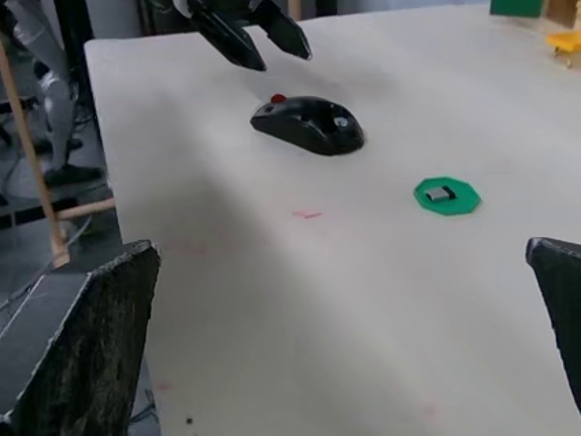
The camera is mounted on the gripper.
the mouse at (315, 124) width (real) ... 4.8 centimetres
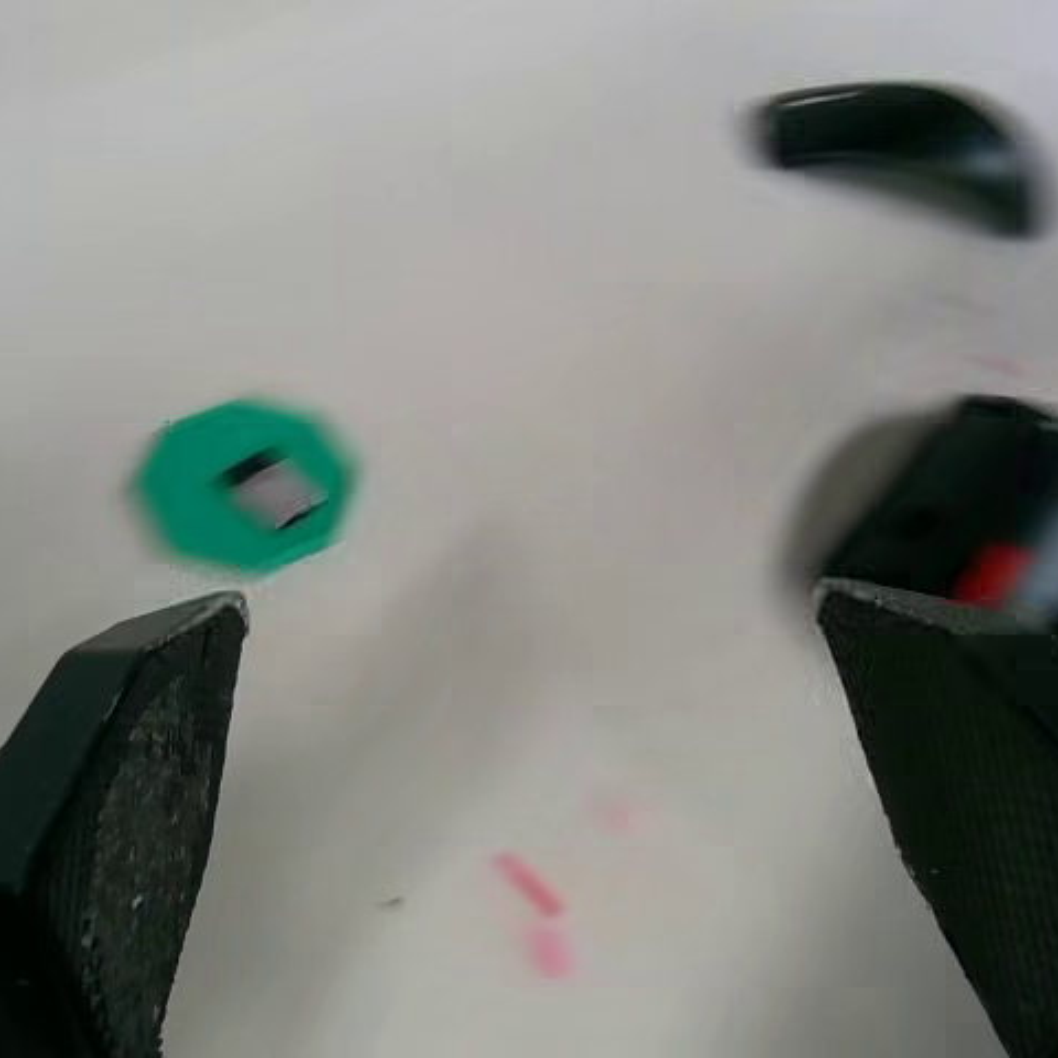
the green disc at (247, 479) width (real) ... 4.6 centimetres
